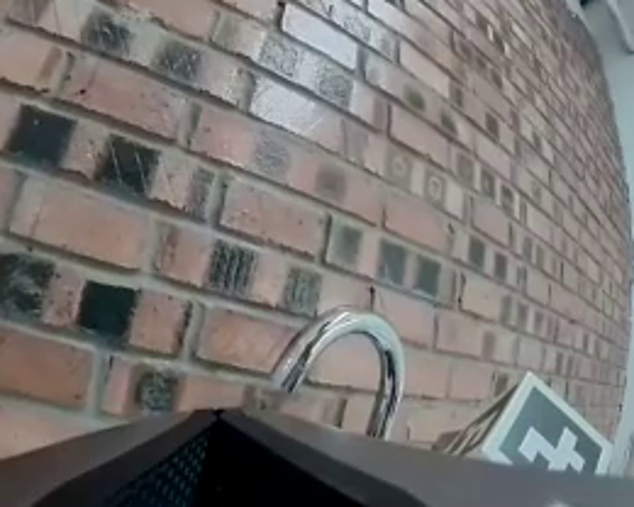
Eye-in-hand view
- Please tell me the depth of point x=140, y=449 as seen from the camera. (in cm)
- 7.5 cm
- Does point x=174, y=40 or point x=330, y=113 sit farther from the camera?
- point x=330, y=113
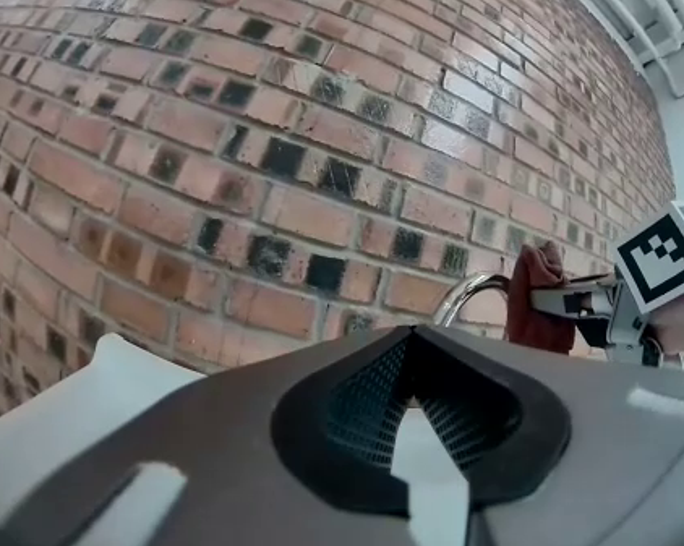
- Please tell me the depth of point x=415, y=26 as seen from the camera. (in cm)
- 28.6 cm
